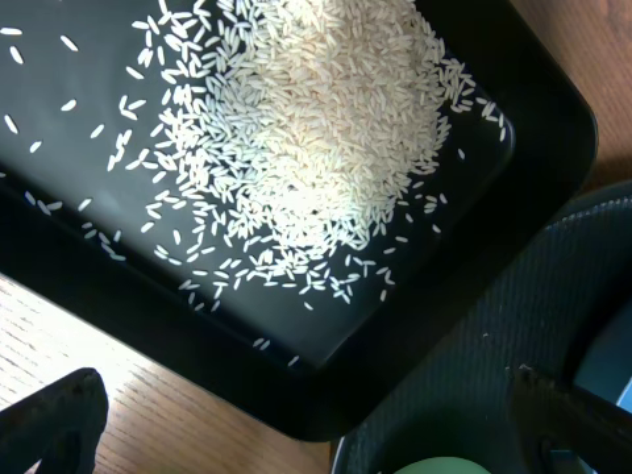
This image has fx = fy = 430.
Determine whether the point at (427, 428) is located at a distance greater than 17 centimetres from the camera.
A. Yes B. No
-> A.
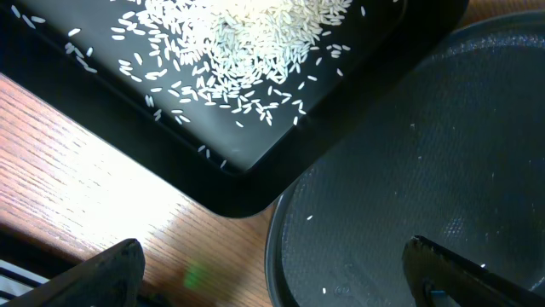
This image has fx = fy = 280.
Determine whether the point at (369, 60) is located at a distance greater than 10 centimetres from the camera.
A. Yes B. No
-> A.
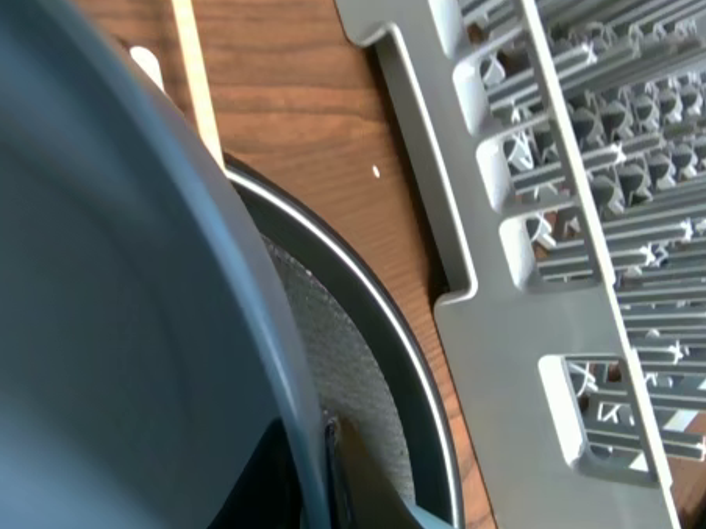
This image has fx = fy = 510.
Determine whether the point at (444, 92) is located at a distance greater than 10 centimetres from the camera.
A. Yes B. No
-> A.
